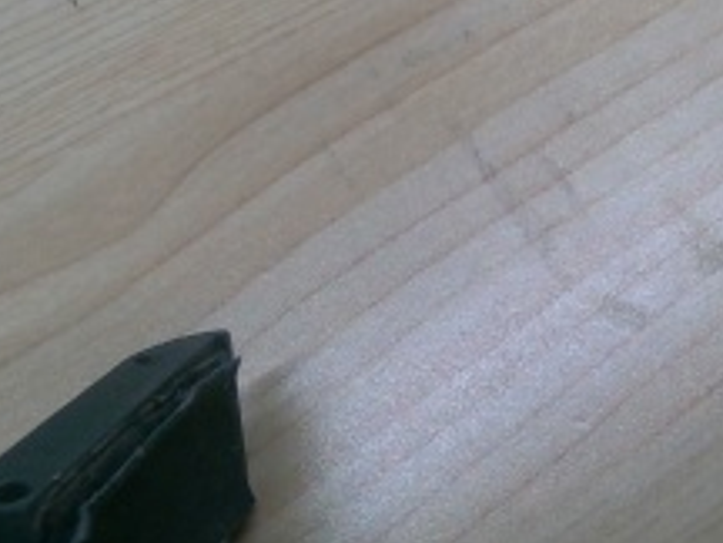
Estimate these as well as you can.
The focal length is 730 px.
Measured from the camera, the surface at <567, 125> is 0.114 m away.
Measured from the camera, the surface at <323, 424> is 0.105 m away.
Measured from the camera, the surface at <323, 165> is 0.119 m away.
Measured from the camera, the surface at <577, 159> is 0.112 m away.
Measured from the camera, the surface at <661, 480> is 0.093 m away.
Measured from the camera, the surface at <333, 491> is 0.101 m away.
